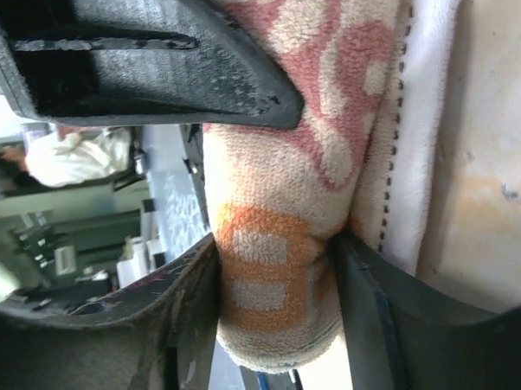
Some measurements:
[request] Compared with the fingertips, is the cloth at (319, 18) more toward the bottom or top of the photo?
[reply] Top
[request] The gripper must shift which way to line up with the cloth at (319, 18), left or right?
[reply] Right
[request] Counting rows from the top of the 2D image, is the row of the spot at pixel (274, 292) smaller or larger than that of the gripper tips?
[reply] Larger
